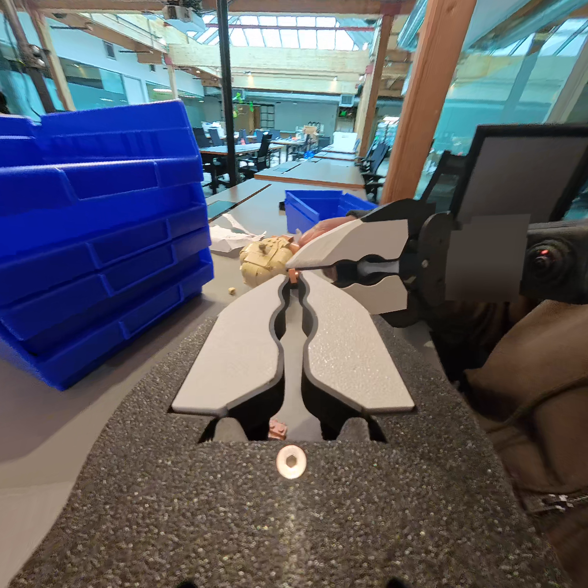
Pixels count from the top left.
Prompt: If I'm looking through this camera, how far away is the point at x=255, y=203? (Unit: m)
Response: 1.140 metres

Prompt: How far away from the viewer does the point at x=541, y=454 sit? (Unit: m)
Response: 0.204 metres

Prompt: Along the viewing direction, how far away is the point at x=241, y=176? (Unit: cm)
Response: 449.7 centimetres

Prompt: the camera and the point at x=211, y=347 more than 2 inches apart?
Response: yes

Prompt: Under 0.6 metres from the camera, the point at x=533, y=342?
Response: yes

